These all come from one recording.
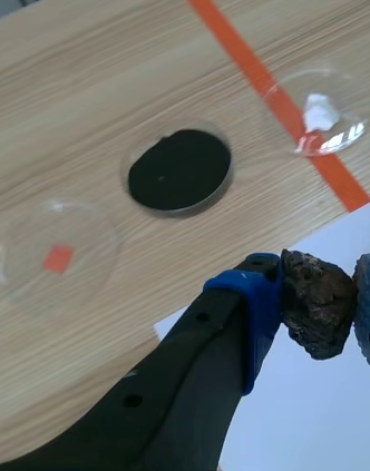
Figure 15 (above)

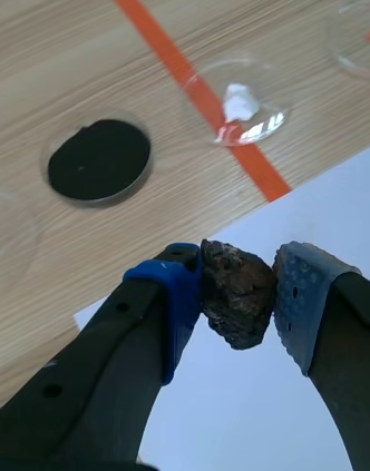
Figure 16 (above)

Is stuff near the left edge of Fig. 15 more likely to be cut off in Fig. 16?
Yes.

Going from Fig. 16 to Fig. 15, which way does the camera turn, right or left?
Left.

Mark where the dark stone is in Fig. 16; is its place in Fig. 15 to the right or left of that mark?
Right.

